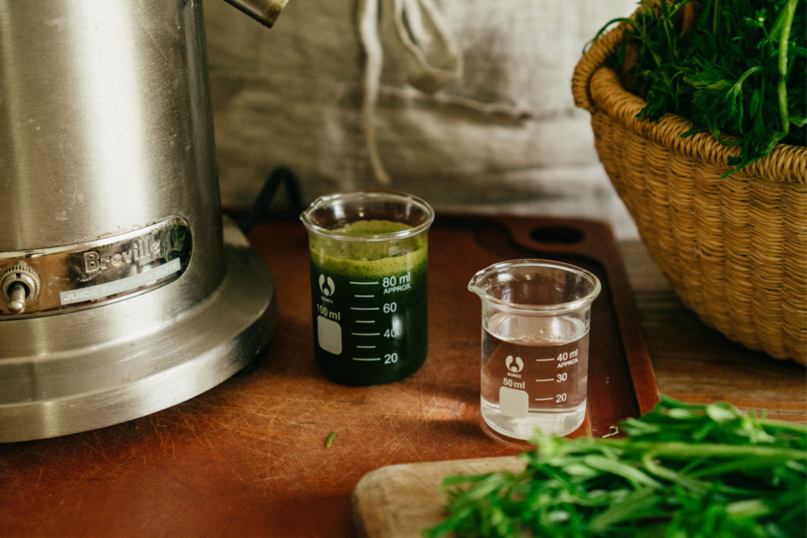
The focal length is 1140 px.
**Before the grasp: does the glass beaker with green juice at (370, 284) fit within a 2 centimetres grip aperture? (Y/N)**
N

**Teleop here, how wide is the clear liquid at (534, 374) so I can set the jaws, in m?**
0.037 metres, roughly.

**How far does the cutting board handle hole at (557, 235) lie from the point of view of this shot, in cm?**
It's about 57.1 centimetres away.

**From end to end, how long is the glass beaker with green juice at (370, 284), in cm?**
I make the glass beaker with green juice at (370, 284) about 7.3 centimetres.

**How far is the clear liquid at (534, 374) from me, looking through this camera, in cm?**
39.6 centimetres from the camera.

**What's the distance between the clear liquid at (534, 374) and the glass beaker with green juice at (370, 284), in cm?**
Roughly 7.1 centimetres in a straight line.

